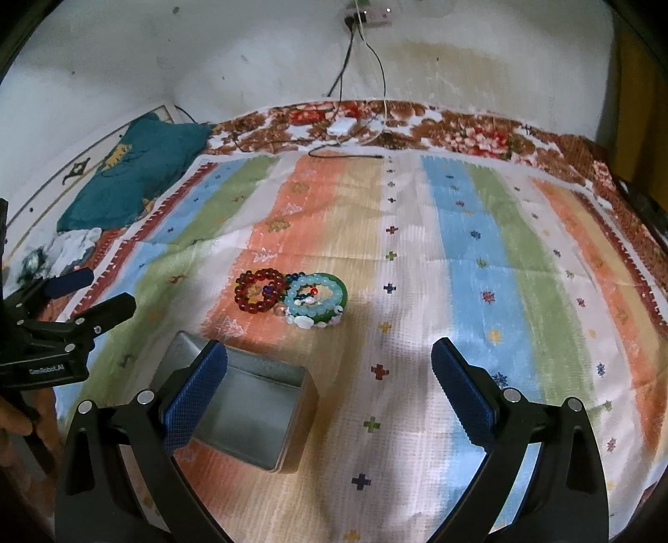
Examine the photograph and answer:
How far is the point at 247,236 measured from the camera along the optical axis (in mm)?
414

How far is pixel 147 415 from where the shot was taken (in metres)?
0.054

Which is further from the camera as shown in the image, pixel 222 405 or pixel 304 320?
pixel 304 320

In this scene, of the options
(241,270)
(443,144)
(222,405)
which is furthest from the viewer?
(443,144)

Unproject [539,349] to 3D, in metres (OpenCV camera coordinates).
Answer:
(0.258, 0.095, 0.233)

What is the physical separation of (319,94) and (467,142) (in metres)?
0.591

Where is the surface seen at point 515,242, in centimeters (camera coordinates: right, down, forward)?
(31.5, -5.4, 36.0)

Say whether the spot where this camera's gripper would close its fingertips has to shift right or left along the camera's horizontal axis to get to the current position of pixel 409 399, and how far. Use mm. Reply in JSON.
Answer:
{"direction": "right", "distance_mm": 74}

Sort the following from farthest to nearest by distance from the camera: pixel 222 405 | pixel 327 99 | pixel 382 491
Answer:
pixel 327 99, pixel 222 405, pixel 382 491

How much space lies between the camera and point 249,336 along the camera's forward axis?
0.290 meters

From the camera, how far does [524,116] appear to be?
67.0 cm

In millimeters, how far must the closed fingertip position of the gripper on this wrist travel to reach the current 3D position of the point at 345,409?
132

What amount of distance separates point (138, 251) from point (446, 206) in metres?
0.635

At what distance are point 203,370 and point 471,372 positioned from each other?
100mm

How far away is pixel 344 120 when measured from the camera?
2.604 feet

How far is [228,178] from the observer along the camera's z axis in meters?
0.610

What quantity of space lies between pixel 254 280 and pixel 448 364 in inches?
11.99

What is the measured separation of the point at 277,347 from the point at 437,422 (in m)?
0.190

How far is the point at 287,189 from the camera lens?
52.1 centimetres

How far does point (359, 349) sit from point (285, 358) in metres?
0.081

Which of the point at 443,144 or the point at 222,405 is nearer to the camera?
the point at 222,405

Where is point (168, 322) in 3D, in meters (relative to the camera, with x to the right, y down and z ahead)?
(-0.233, 0.069, 0.306)

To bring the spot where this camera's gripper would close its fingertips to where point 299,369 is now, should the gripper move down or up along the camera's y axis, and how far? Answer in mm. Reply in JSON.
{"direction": "down", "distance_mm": 40}

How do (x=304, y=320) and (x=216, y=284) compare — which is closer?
(x=304, y=320)

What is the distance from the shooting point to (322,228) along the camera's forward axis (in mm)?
421

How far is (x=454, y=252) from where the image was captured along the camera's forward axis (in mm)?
350

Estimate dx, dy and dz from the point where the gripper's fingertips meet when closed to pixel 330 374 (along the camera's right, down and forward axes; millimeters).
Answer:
(-3, 68, 124)
